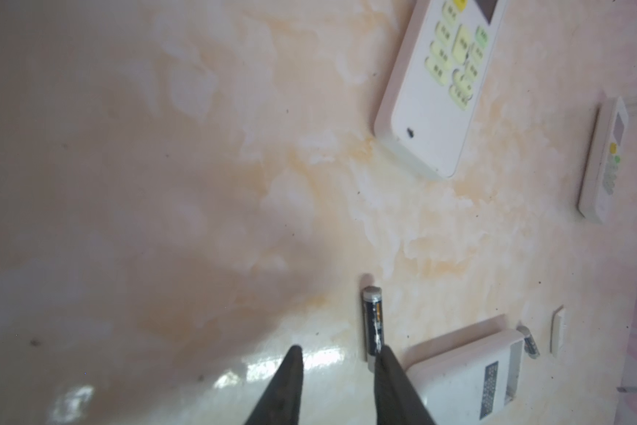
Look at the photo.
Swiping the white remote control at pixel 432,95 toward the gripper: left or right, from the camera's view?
Left.
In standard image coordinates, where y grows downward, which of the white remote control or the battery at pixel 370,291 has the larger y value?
The battery.
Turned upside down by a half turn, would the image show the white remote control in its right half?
No.
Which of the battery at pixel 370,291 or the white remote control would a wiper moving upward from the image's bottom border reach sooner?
The battery.
